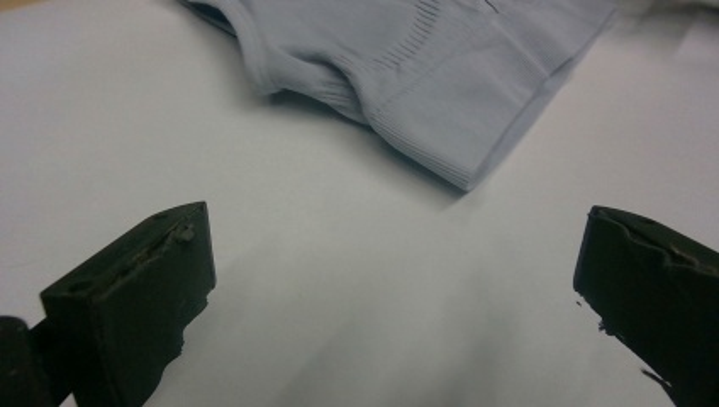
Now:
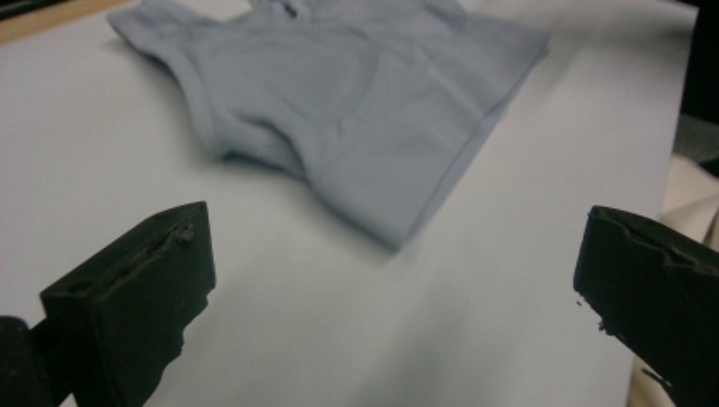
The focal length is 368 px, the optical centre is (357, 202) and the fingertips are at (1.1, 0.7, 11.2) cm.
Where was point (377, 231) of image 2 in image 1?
[440, 172]
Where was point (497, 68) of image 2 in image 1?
[565, 27]
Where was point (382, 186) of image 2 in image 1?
[445, 127]
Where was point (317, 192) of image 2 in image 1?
[375, 129]
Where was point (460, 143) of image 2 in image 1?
[525, 98]
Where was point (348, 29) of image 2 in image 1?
out of view
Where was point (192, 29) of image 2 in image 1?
out of view
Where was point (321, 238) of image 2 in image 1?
[377, 179]
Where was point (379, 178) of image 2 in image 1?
[441, 120]
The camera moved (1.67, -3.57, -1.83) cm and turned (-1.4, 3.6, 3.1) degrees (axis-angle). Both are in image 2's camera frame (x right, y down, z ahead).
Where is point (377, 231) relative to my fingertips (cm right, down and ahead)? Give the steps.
Match in image 1: (440, 172)
Lens distortion: small
With the camera's turn undone = (440, 172) rotated by (1.4, -3.6, -3.1) degrees = (414, 160)
Disparity in y = 160 - 231 = -71 px
Pixels from centre = 160 - 202 = -42 px
Depth = (focal length * move down - pixels from centre * move ahead) / disparity = (368 * (-3.57) - (-42) * (-1.83)) / (-71) = (-1313.76 - 76.86) / (-71) = -1390.62 / (-71) = 19.6 cm
Right of the camera = (x - centre x) * depth / focal length = (377 - 357) * 19.6 / 368 = 1.1 cm
Down from the camera = (y - centre y) * depth / focal length = (231 - 202) * 19.6 / 368 = 1.5 cm
From the fingertips = (right, down, depth) - fingertips = (1.1, 1.5, 19.6) - (1.1, 0.7, 11.2) = (0.0, 0.8, 8.4) cm
Is that point where the fingertips would close? no
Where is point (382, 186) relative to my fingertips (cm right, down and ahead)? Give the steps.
Match in image 1: (445, 127)
Lens distortion: small
With the camera's turn undone = (445, 127) rotated by (1.4, -3.6, -3.1) degrees = (417, 115)
Disparity in y = 115 - 186 = -71 px
Pixels from centre = 115 - 202 = -87 px
Depth = (focal length * move down - pixels from centre * move ahead) / disparity = (368 * (-3.57) - (-87) * (-1.83)) / (-71) = (-1313.76 - 159.21) / (-71) = -1472.97 / (-71) = 20.7 cm
Right of the camera = (x - centre x) * depth / focal length = (382 - 357) * 20.7 / 368 = 1.4 cm
Down from the camera = (y - centre y) * depth / focal length = (186 - 202) * 20.7 / 368 = -0.9 cm
From the fingertips = (right, down, depth) - fingertips = (1.4, -0.9, 20.7) - (1.1, 0.7, 11.2) = (0.3, -1.6, 9.5) cm
Is that point where the fingertips would close? no
